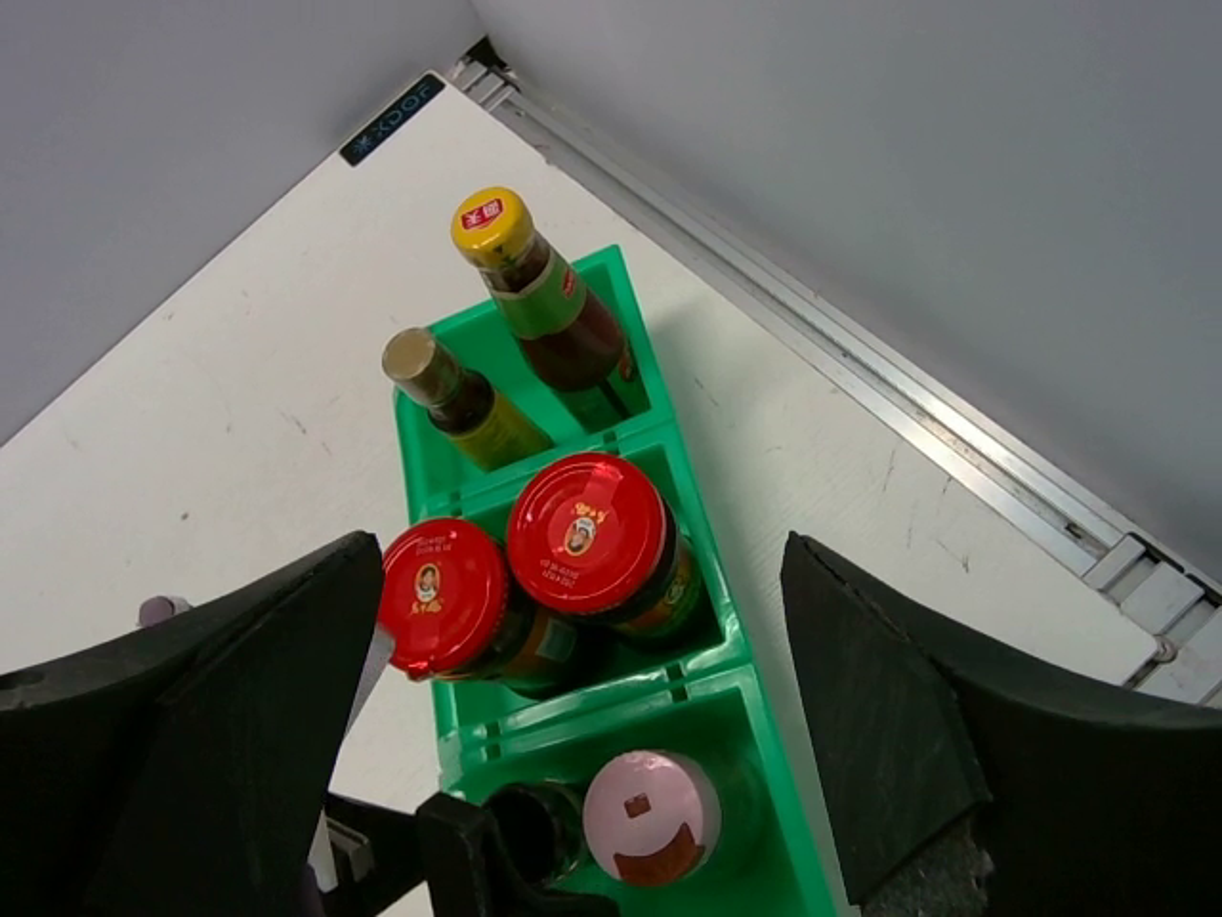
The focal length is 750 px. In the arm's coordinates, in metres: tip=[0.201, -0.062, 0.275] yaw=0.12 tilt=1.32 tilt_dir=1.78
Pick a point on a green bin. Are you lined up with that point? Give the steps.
Green bin: pixel (755, 717)
Spot straight below the gripper: (745, 683)
Error right in the image ≈ 0.002 m
Error up in the image ≈ -0.013 m
Image right, in the arm's axes = (cos(yaw), sin(yaw)) = (cos(0.12), sin(0.12)) = (0.993, 0.120)
Image up, in the arm's axes = (-sin(yaw), cos(yaw)) = (-0.120, 0.993)
Move = error right · image right + error up · image up = 0.002 · (0.993, 0.120) + (-0.013) · (-0.120, 0.993) = (0.004, -0.013) m
New position = tip + move = (0.201, -0.062) + (0.004, -0.013) = (0.205, -0.075) m
Length of the move = √(0.004² + (-0.013)²) = 0.014 m
Lined up (within 0.02 m)? 0.014 < 0.02, so yes
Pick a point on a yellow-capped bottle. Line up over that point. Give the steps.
Yellow-capped bottle: pixel (493, 226)
Spot straight below the gripper: (745, 683)
Error right in the image ≈ -0.072 m
Error up in the image ≈ 0.166 m
Image right, in the arm's axes = (cos(yaw), sin(yaw)) = (cos(0.12), sin(0.12)) = (0.993, 0.120)
Image up, in the arm's axes = (-sin(yaw), cos(yaw)) = (-0.120, 0.993)
Move = error right · image right + error up · image up = -0.072 · (0.993, 0.120) + 0.166 · (-0.120, 0.993) = (-0.091, 0.156) m
New position = tip + move = (0.201, -0.062) + (-0.091, 0.156) = (0.110, 0.094) m
Length of the move = √((-0.091)² + 0.156²) = 0.181 m
Lined up already (within 0.02 m)? 0.181 ≥ 0.02, so no
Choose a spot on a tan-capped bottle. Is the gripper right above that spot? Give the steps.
Tan-capped bottle: pixel (417, 360)
Spot straight below the gripper: (745, 683)
Error right in the image ≈ -0.127 m
Error up in the image ≈ 0.137 m
Image right, in the arm's axes = (cos(yaw), sin(yaw)) = (cos(0.12), sin(0.12)) = (0.993, 0.120)
Image up, in the arm's axes = (-sin(yaw), cos(yaw)) = (-0.120, 0.993)
Move = error right · image right + error up · image up = -0.127 · (0.993, 0.120) + 0.137 · (-0.120, 0.993) = (-0.143, 0.121) m
New position = tip + move = (0.201, -0.062) + (-0.143, 0.121) = (0.058, 0.059) m
Length of the move = √((-0.143)² + 0.121²) = 0.187 m
Lined up (within 0.02 m)? 0.187 ≥ 0.02, so no
